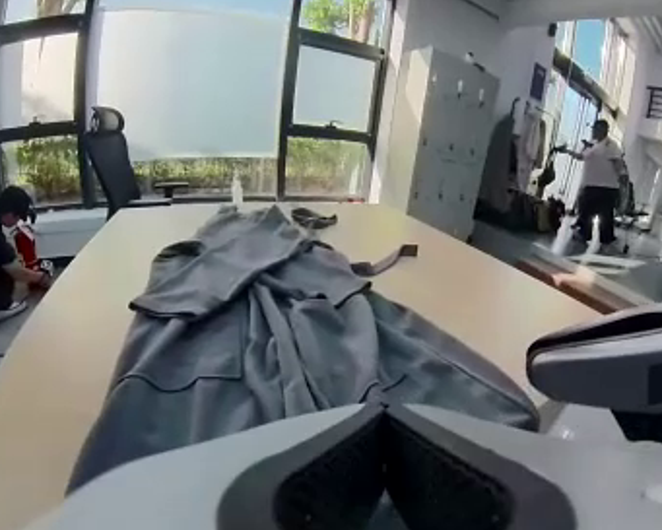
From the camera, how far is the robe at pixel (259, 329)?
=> Roughly 0.37 metres
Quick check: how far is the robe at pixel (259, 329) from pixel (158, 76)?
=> Roughly 2.61 metres
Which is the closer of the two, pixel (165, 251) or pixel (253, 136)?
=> Pixel (165, 251)
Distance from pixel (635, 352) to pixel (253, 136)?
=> Roughly 2.77 metres
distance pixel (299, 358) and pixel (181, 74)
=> Roughly 2.65 metres
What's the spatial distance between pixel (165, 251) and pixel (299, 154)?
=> Roughly 2.33 metres
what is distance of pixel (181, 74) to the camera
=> Roughly 2.05 metres
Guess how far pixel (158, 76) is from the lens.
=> Roughly 1.99 metres
